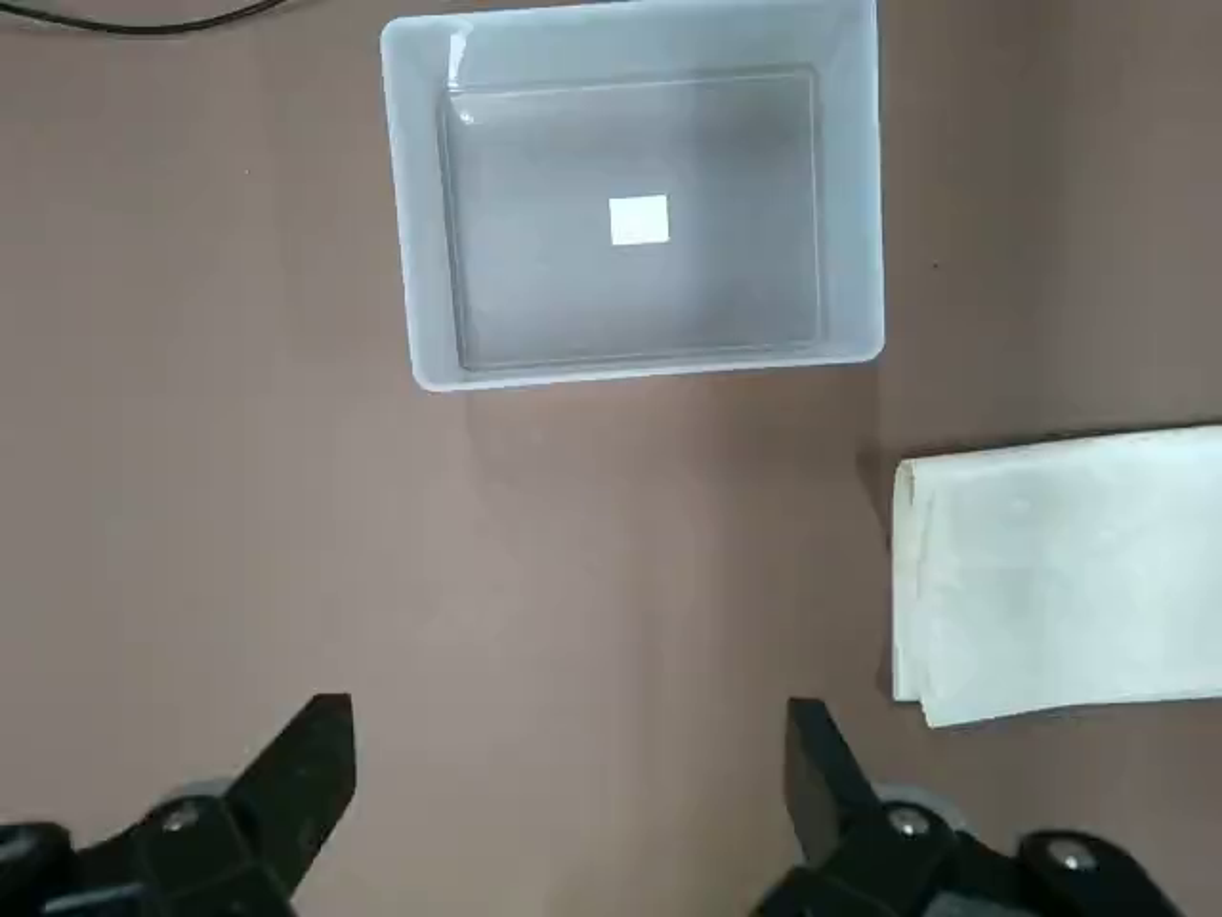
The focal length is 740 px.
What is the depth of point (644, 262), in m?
0.595
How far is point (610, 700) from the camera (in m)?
0.638
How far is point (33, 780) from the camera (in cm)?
64.8
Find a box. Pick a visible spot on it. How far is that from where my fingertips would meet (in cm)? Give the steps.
Where the fingertips would meet: pixel (575, 709), depth ≈ 15.6 cm
Box: pixel (411, 230), depth ≈ 51.2 cm
Forward = object depth - fingertip depth = 51.2 - 15.6 = 35.6 cm
Right of the fingertips ≈ -13.2 cm
Down from the fingertips ≈ -21.6 cm
Distance = √(forward² + right² + down²) = √(35.6² + (-13.2)² + (-21.6)²) = 43.7 cm
